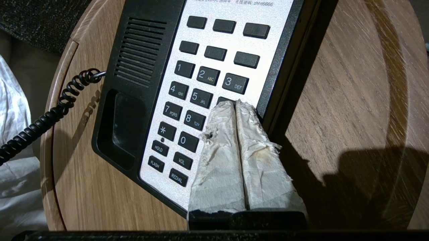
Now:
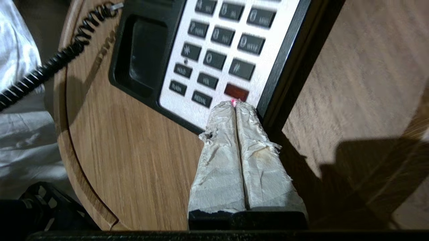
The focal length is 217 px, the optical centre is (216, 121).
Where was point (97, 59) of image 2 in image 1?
[83, 117]
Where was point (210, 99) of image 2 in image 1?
[186, 178]
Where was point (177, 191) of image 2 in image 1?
out of view
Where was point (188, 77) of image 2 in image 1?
[165, 155]
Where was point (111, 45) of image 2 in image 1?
[97, 105]
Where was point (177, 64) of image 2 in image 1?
[154, 142]
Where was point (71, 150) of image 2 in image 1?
[57, 208]
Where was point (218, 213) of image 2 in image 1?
on the gripper
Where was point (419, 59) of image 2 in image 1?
[373, 140]
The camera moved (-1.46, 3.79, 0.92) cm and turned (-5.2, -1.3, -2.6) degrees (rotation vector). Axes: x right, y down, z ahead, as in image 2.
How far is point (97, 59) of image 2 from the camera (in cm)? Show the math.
Same point in image 1: (83, 117)
Lens distortion: small
Corrected for the turn = (83, 117) rotated by (5.2, 1.3, 2.6) degrees = (90, 92)
Shift in y = 92 - 59 = 33 px
Pixels from centre = 92 - 121 = -29 px
Depth = (focal length * move down - pixels from centre * move ahead) / shift = (217 * 3.79 - (-29) * 0.92) / 33 = (822.43 - (-26.68)) / 33 = 849.11 / 33 = 25.7 cm
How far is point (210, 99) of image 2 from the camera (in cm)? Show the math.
Same point in image 1: (186, 178)
Lens distortion: small
Corrected for the turn = (186, 178) rotated by (5.2, 1.3, 2.6) degrees = (189, 156)
Shift in y = 156 - 99 = 57 px
Pixels from centre = 156 - 121 = 35 px
Depth = (focal length * move down - pixels from centre * move ahead) / shift = (217 * 3.79 - 35 * 0.92) / 57 = (822.43 - 32.2) / 57 = 790.23 / 57 = 13.9 cm
